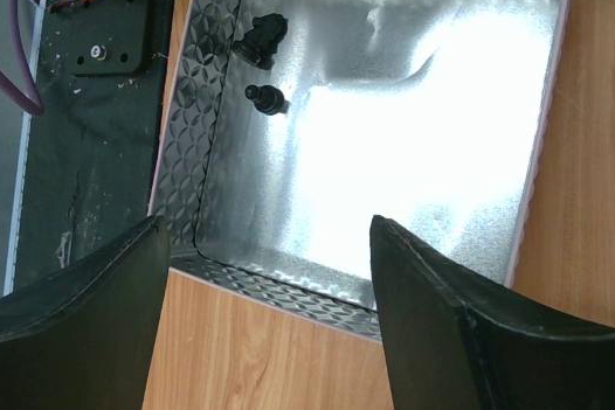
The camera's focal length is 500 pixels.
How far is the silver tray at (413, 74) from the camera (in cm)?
24.3
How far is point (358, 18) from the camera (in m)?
0.266
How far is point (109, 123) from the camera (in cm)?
34.1
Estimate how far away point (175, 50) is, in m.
0.324
